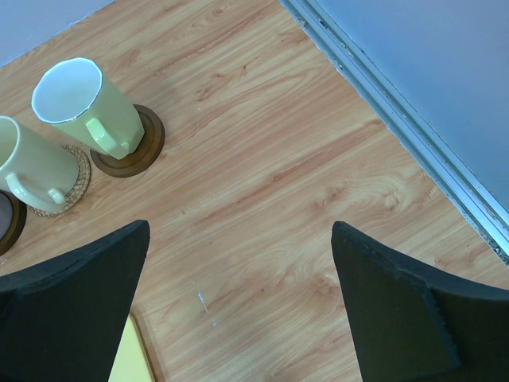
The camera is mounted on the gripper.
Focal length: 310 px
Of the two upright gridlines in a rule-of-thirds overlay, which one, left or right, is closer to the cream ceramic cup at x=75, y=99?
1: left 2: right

1

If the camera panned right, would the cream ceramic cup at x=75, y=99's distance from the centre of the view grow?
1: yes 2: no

1

